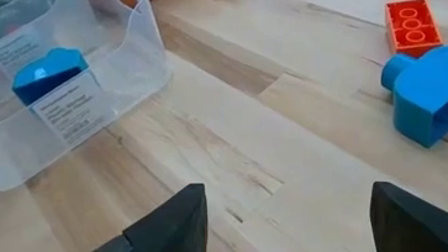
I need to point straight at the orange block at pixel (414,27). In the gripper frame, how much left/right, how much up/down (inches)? Right by 4.6 in; up by 0.9 in.
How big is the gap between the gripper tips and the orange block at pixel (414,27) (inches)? Roughly 10.1 in.
